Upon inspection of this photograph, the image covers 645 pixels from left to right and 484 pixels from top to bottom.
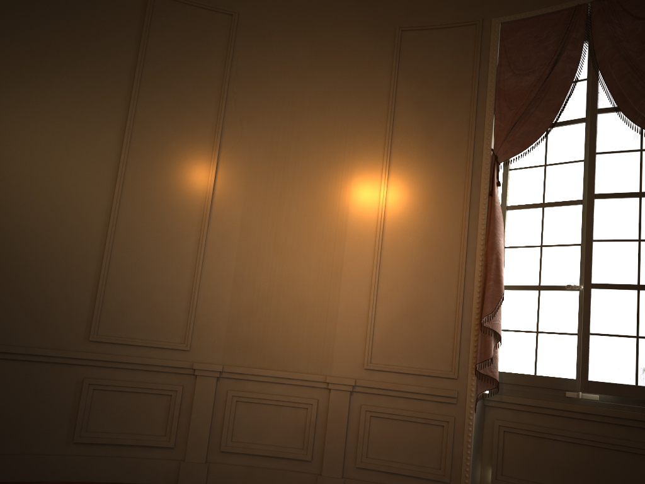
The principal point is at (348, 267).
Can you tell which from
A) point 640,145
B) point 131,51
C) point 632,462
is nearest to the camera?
point 632,462

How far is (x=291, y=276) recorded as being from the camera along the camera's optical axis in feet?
14.4

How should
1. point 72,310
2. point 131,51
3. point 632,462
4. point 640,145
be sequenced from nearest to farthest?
point 632,462 → point 640,145 → point 72,310 → point 131,51

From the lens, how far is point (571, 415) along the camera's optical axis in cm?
374

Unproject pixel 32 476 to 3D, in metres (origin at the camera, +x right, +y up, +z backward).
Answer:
(-2.13, -1.41, -3.77)

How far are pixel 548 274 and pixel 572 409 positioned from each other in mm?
948

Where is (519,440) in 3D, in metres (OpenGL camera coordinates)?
(1.21, -1.21, -3.94)

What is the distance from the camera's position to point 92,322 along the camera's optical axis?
4.03 metres

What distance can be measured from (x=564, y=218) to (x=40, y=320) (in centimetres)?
379

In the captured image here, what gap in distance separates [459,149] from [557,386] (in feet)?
6.17

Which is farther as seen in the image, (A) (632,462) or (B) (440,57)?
(B) (440,57)

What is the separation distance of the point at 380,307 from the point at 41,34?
319cm

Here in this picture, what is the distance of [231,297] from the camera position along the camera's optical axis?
14.2 feet

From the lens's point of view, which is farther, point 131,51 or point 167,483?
point 131,51

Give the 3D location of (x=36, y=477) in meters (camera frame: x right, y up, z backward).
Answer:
(-2.11, -1.42, -3.79)

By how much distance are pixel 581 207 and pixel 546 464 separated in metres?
1.81

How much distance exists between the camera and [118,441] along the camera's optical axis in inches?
158

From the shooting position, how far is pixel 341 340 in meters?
4.27

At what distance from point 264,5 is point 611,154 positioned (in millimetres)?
3029

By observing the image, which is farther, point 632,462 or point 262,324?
point 262,324

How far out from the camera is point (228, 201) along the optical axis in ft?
14.6

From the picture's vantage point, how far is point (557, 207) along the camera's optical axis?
4.08m

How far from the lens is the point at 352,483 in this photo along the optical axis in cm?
405
